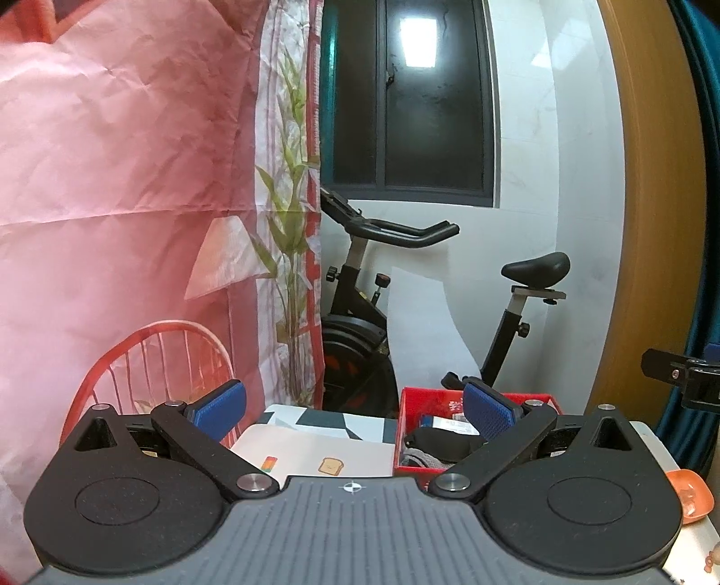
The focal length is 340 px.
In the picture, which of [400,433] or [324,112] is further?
[324,112]

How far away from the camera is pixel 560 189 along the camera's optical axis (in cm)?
114.7

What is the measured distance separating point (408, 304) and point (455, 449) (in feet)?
2.340

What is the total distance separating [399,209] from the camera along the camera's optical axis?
52.64 inches

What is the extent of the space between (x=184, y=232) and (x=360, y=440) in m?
0.510

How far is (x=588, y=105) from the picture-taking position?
0.786m

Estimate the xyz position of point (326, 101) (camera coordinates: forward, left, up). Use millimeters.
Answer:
(1463, 139, 1005)

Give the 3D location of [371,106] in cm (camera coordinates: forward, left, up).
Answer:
(139.5, -8.5, 92.3)

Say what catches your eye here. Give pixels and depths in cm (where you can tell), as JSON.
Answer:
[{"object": "red wire chair", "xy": [158, 360]}, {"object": "orange dish", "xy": [687, 494]}, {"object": "pale placemat", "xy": [316, 454], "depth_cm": 60.2}, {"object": "exercise bike", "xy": [349, 291], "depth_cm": 115.8}, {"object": "pink curtain", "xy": [112, 203], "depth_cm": 28.9}, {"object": "red box", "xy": [411, 408]}]

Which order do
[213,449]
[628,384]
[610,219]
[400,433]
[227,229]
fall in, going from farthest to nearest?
[610,219] > [628,384] > [227,229] > [400,433] > [213,449]

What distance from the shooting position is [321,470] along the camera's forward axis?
55.9 cm

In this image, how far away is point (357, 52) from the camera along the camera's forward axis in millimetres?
1348

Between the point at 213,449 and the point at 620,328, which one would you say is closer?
the point at 213,449

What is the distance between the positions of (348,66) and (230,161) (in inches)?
50.77

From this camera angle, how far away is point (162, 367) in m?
0.400

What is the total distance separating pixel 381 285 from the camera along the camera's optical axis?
3.708 feet

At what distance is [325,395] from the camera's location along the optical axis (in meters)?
1.243

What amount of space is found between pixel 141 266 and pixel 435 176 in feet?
4.374
